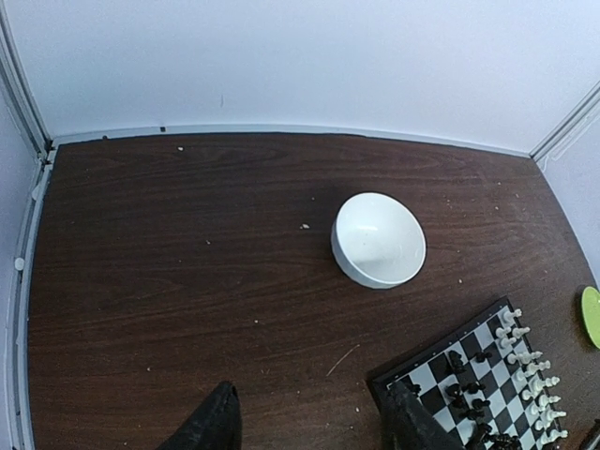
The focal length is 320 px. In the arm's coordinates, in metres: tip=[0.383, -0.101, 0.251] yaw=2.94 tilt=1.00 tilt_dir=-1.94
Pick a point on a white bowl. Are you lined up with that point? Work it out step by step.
White bowl: at (378, 238)
Spot straight below the gripper: (252, 404)
Gap right in the image ≈ 0.146 m
Gap up in the image ≈ 0.208 m
Image right, in the arm's axes = (cos(yaw), sin(yaw)) = (cos(2.94), sin(2.94)) = (-0.980, 0.200)
Image up, in the arm's axes = (-sin(yaw), cos(yaw)) = (-0.200, -0.980)
Move = gap right · image right + gap up · image up = 0.146 · (-0.980, 0.200) + 0.208 · (-0.200, -0.980) = (-0.185, -0.175) m
Target = tip + move = (0.383, -0.101) + (-0.185, -0.175) = (0.198, -0.276) m
Length of the move = √((-0.185)² + (-0.175)²) = 0.255 m
Lined up (within 0.02 m)? 0.255 ≥ 0.02, so no
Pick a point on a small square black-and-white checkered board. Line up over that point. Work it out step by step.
Small square black-and-white checkered board: at (427, 370)
Spot straight below the gripper: (252, 404)
Gap right in the image ≈ 0.207 m
Gap up in the image ≈ 0.037 m
Image right, in the arm's axes = (cos(yaw), sin(yaw)) = (cos(2.94), sin(2.94)) = (-0.980, 0.200)
Image up, in the arm's axes = (-sin(yaw), cos(yaw)) = (-0.200, -0.980)
Move = gap right · image right + gap up · image up = 0.207 · (-0.980, 0.200) + 0.037 · (-0.200, -0.980) = (-0.210, 0.005) m
Target = tip + move = (0.383, -0.101) + (-0.210, 0.005) = (0.173, -0.096) m
Length of the move = √((-0.210)² + 0.005²) = 0.210 m
Lined up already (within 0.02 m)? 0.210 ≥ 0.02, so no
